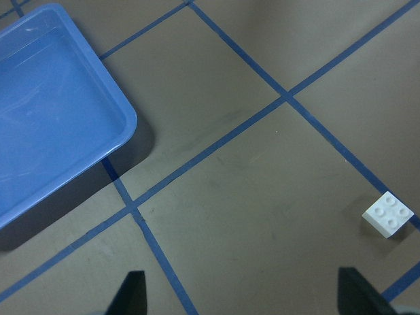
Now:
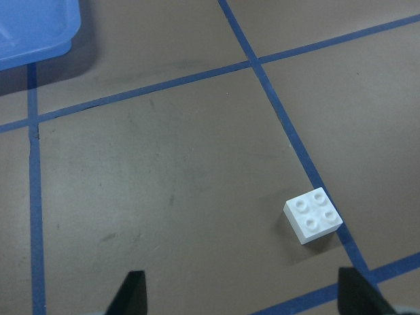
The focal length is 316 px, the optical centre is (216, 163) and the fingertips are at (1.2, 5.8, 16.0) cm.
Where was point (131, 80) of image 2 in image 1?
[193, 145]
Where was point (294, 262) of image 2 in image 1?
[386, 253]
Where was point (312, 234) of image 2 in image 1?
[395, 230]
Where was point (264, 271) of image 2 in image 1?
[367, 268]
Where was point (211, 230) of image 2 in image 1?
[315, 250]
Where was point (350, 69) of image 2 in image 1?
[367, 77]
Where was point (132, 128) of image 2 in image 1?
[214, 186]
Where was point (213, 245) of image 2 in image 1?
[321, 261]
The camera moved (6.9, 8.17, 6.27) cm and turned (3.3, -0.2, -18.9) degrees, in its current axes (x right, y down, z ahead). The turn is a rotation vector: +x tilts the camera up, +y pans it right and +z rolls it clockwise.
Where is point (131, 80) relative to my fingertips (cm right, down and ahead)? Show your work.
In image 1: (193, 145)
Lens distortion: small
With the camera's turn undone = (193, 145) rotated by (-3.3, 0.2, 18.9) degrees = (198, 157)
Parallax in y = 157 - 80 = 77 px
Pixels from centre = 157 - 163 = -6 px
Depth = (focal length * move down - pixels from centre * move ahead) / parallax = (316 * 8.17 - (-6) * 6.27) / 77 = (2581.72 - (-37.62)) / 77 = 2619.34 / 77 = 34.0 cm
Right of the camera = (x - centre x) * depth / focal length = (131 - 216) * 34.0 / 316 = -9.1 cm
Down from the camera = (y - centre y) * depth / focal length = (80 - 163) * 34.0 / 316 = -8.9 cm
From the fingertips = (right, down, depth) - fingertips = (-9.1, -8.9, 34.0) - (1.2, 5.8, 16.0) = (-10.3, -14.7, 18.0) cm
Is that point where the fingertips would close? no
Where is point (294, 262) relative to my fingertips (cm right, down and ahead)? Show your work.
In image 1: (386, 253)
Lens distortion: small
With the camera's turn undone = (386, 253) rotated by (-3.3, 0.2, 18.9) degrees = (349, 325)
Parallax in y = 325 - 262 = 63 px
Pixels from centre = 325 - 163 = 162 px
Depth = (focal length * move down - pixels from centre * move ahead) / parallax = (316 * 8.17 - 162 * 6.27) / 63 = (2581.72 - 1015.74) / 63 = 1565.98 / 63 = 24.9 cm
Right of the camera = (x - centre x) * depth / focal length = (294 - 216) * 24.9 / 316 = 6.1 cm
Down from the camera = (y - centre y) * depth / focal length = (262 - 163) * 24.9 / 316 = 7.8 cm
From the fingertips = (right, down, depth) - fingertips = (6.1, 7.8, 24.9) - (1.2, 5.8, 16.0) = (4.9, 2.0, 8.9) cm
Is that point where the fingertips would close? no
